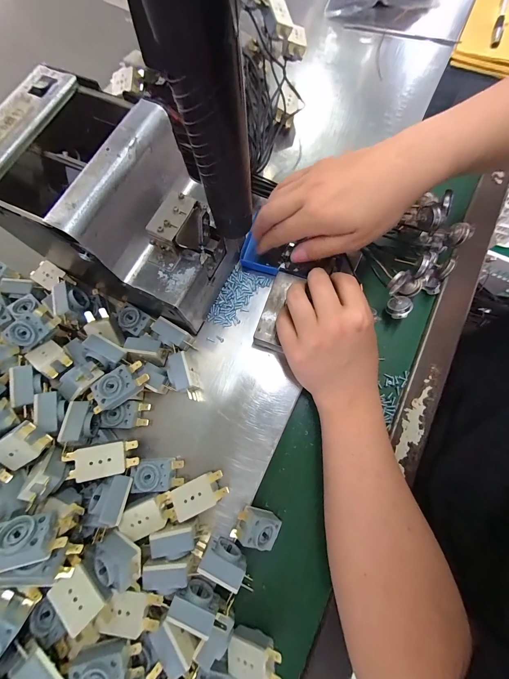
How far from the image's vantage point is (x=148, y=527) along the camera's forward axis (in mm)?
234

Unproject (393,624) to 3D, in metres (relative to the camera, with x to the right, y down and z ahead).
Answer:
(0.098, 0.202, 0.194)

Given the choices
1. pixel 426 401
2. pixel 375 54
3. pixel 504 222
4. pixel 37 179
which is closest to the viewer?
pixel 37 179

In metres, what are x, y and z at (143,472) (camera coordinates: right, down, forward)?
(-0.101, 0.120, 0.249)

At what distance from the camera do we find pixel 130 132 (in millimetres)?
198

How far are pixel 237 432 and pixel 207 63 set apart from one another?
0.873 ft

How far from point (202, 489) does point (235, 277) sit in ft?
0.721

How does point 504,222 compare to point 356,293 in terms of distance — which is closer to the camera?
point 356,293

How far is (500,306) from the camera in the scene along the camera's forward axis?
31.53 inches

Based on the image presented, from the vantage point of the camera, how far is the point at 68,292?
274 mm

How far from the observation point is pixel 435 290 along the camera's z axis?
12.96 inches

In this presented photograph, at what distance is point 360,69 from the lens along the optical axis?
1.539 feet

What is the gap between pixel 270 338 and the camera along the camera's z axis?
10.72 inches

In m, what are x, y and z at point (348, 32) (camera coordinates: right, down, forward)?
(0.149, -0.487, 0.435)

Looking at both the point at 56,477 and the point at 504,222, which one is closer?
the point at 56,477

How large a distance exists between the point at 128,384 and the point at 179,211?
157mm

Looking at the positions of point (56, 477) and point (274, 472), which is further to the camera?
point (274, 472)

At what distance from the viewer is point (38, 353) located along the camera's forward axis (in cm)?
26.0

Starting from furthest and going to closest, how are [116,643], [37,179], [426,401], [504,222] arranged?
[504,222]
[426,401]
[37,179]
[116,643]

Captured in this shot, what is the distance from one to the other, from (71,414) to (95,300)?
125 mm

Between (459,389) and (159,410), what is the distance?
31.3cm

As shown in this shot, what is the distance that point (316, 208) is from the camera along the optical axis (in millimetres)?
239

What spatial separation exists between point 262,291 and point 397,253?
172 millimetres
